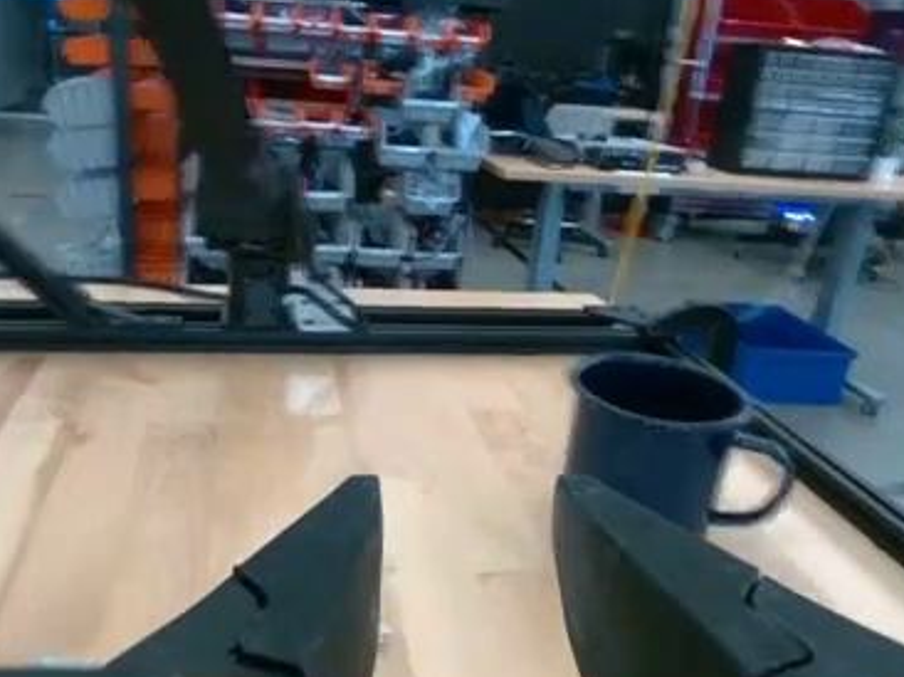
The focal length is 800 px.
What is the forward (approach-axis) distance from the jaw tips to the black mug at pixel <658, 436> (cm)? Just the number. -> 28.3
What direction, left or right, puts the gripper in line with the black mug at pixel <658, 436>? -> right
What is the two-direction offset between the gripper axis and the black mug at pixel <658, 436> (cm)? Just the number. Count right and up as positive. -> (13.0, -12.3)
